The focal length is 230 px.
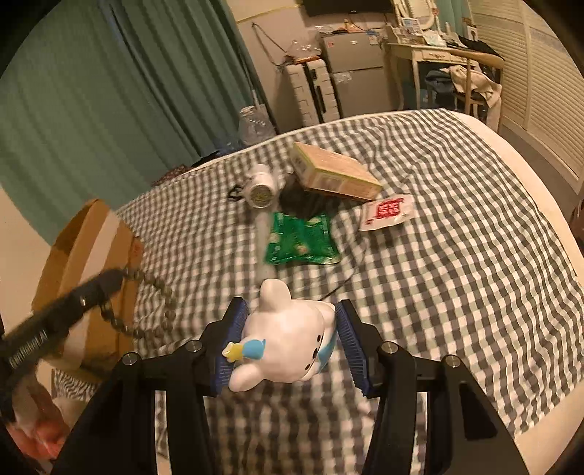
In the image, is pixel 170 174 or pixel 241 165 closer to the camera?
pixel 241 165

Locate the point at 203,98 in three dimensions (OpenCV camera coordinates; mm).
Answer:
(-773, -1276, 1558)

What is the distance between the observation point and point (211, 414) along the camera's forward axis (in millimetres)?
174

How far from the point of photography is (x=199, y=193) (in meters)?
0.407

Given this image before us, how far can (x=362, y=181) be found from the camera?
0.805 feet

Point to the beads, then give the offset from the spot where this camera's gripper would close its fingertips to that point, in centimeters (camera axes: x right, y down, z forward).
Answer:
[161, 311], offset (-18.5, 5.7, 14.0)

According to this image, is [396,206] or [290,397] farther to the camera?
[396,206]

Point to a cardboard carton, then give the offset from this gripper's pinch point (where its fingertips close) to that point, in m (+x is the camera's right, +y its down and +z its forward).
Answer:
(336, 172), offset (0.046, -0.113, 0.097)

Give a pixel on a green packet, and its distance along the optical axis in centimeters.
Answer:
[301, 239], 25.3 centimeters

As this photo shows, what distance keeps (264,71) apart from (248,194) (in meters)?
1.757

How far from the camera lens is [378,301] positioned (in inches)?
8.11

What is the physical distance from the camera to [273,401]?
0.171 m

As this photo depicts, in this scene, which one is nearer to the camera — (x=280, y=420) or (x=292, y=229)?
(x=280, y=420)

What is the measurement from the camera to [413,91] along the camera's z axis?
1.242 m

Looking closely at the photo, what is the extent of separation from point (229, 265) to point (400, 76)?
6.374 feet

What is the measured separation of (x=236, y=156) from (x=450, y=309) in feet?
1.422

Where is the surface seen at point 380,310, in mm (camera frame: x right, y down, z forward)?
(86, 64, 200)

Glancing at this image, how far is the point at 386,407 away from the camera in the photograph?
48 millimetres

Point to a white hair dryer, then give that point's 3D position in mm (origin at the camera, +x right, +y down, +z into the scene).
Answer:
[261, 186], at (-38, -73, 278)

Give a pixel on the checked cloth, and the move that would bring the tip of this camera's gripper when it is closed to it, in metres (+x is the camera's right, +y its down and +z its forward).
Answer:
(456, 274), offset (0.169, -0.006, 0.056)

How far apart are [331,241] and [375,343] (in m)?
0.176

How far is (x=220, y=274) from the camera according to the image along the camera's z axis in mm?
278
